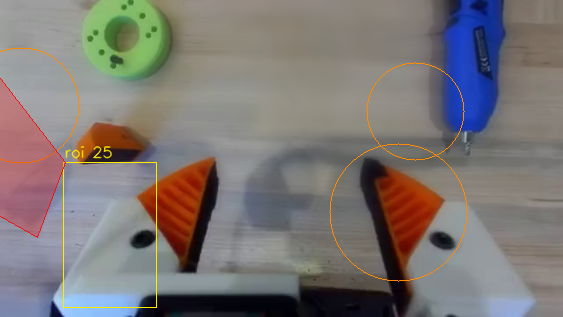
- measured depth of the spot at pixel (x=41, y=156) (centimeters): 35.8
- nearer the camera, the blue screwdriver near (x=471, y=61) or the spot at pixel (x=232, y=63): blue screwdriver near (x=471, y=61)
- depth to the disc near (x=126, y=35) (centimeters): 35.4
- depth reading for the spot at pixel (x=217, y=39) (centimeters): 35.1
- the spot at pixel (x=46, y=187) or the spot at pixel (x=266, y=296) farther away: spot at pixel (x=46, y=187)
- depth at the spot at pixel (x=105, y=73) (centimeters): 35.6
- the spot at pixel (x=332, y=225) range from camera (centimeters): 34.5
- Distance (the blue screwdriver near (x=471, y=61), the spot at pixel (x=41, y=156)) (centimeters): 45.7
